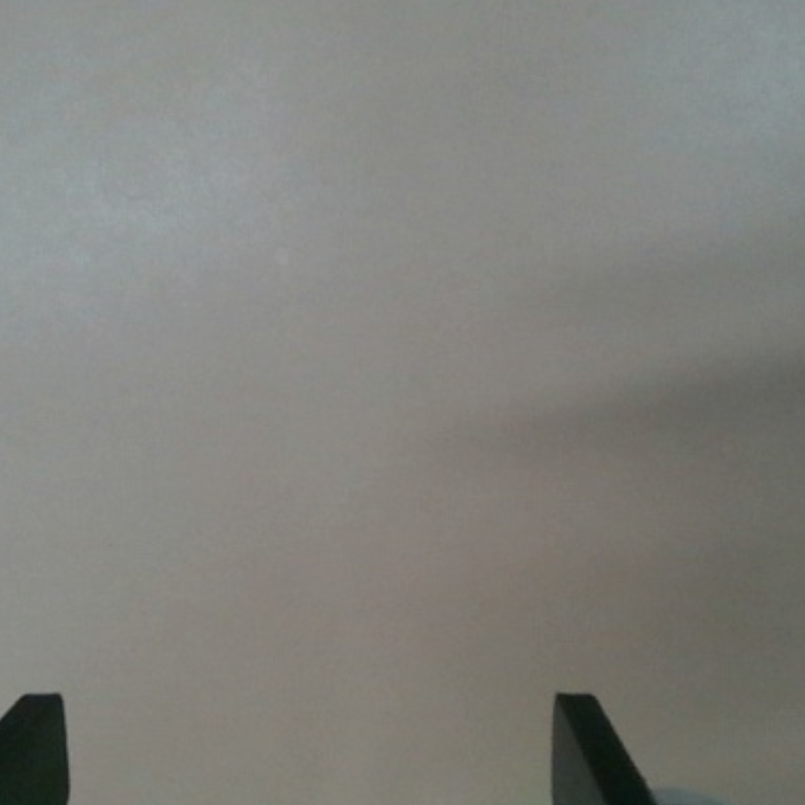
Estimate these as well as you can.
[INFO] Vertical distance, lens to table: 0.595 m
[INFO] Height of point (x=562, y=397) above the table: 0.000 m
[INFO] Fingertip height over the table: 0.450 m
